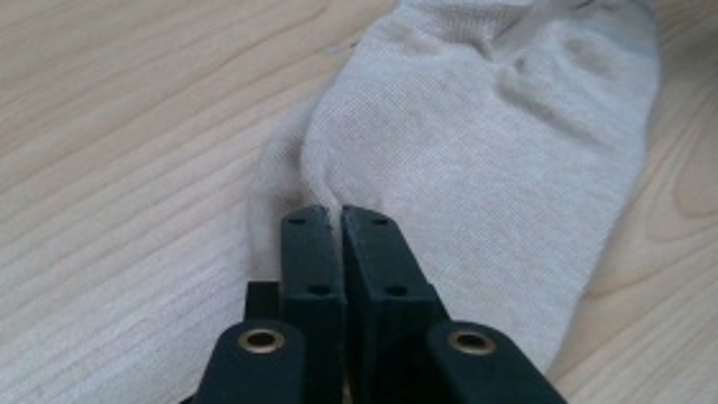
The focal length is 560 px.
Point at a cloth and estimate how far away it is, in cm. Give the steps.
Pixel: (471, 131)
Edges: (339, 75), (637, 174)
Apparent span = √((637 − 339)² + (174 − 75)²) = 314 px
Real span ≈ 9.2 cm
Distance = focal length × real span / apparent span = 560 × 9.2 / 314 = 16.4 cm
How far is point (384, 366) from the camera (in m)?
0.08
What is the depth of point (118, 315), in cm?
13.7
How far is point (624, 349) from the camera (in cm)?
13.7
